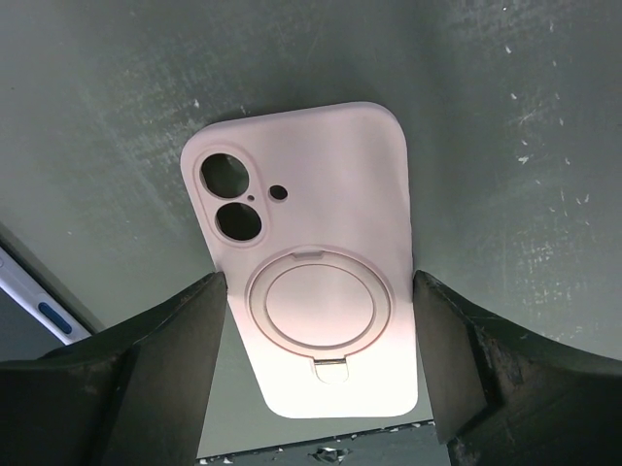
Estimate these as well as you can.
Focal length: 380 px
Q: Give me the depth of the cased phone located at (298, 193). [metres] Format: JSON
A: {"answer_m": 0.127}
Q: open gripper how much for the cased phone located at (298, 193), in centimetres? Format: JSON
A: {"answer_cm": 7.4}
